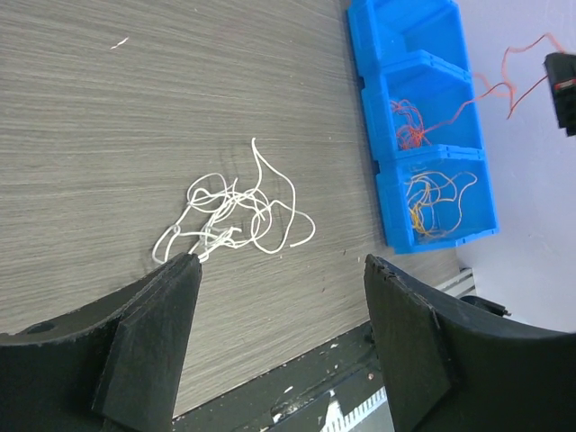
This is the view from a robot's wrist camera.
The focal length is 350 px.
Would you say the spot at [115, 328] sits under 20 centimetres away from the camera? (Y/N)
Y
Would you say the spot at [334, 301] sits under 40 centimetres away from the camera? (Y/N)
N
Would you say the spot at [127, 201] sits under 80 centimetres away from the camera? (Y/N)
Y
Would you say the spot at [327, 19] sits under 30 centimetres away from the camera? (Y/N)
N
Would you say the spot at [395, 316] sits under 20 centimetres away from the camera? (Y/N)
Y
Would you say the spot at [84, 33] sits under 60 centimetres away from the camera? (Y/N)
Y
